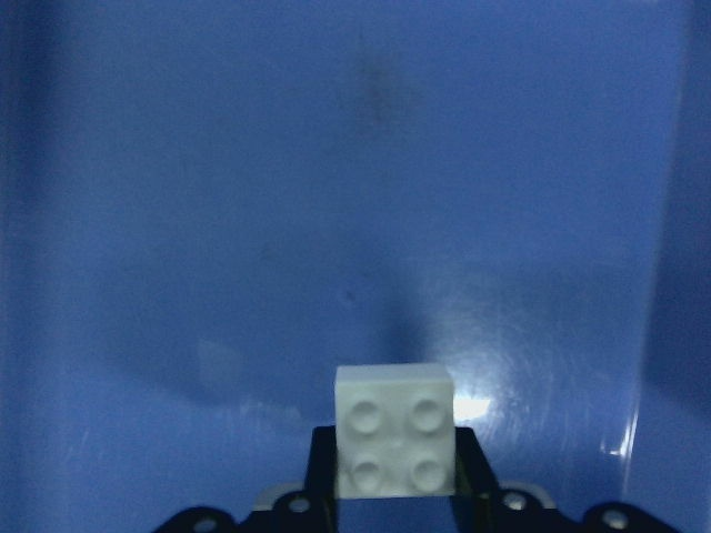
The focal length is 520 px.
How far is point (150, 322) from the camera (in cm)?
16.6
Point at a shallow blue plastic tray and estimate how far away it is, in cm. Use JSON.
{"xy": [260, 194], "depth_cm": 16.6}
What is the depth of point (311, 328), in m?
0.172
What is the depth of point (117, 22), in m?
0.156
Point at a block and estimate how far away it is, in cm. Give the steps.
Location: (393, 408)
Edge pixels: (393, 365), (395, 497)
Apparent size = √((395 − 393)² + (497 − 365)²) = 132 px
Physical size ≈ 3.4 cm
Depth = focal length × physical size / apparent size = 520 × 3.4 / 132 = 13.4 cm
